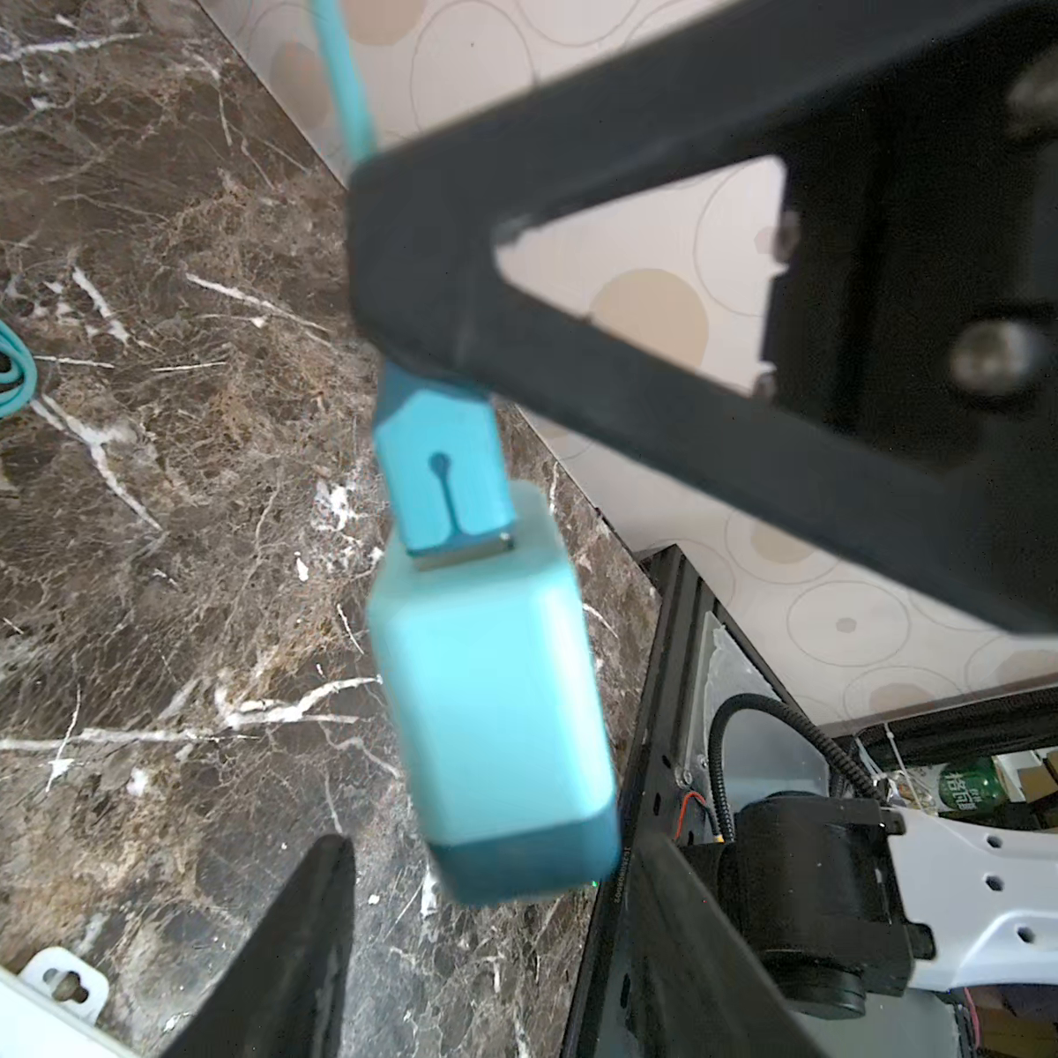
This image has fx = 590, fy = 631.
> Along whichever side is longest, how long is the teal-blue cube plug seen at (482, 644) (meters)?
0.044
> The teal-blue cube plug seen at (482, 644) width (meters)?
0.025
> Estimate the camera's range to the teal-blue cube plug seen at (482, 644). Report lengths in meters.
0.069
